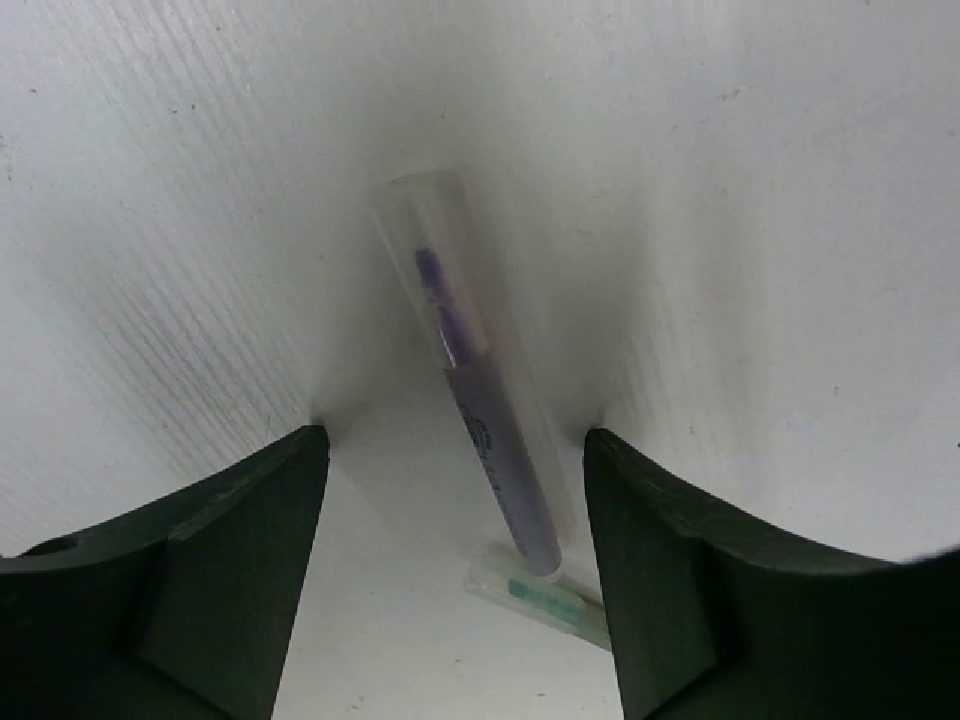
How far do I need to slide sideways to line up with the blue-grey pen at [422, 210]? Just about 0.2 inches to the left.
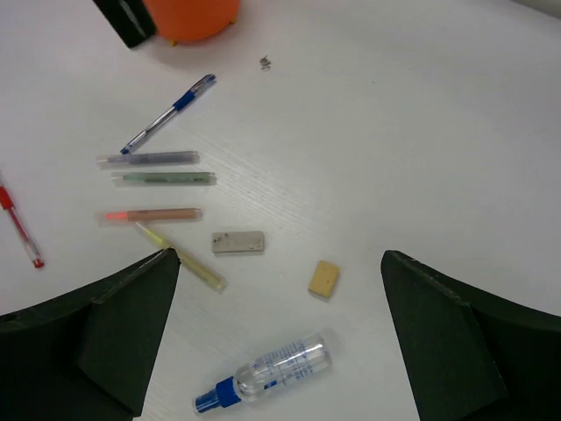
How far do I need to slide sideways to line up with the green pen at [124, 179]? Just about 7.0 inches to the left.
